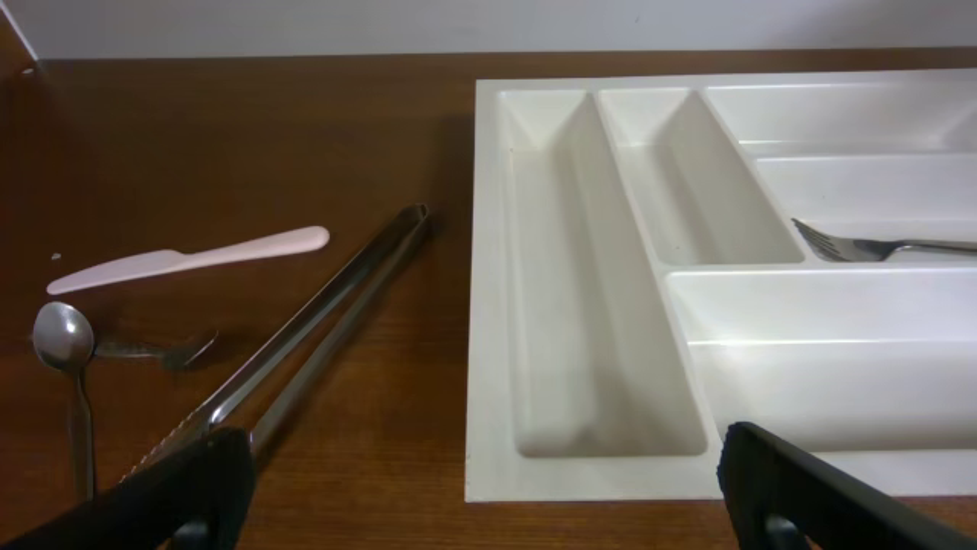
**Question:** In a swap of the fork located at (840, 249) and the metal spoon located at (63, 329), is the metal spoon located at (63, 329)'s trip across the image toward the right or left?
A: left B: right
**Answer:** B

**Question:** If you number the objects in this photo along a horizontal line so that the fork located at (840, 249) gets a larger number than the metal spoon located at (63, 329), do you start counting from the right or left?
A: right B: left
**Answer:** B

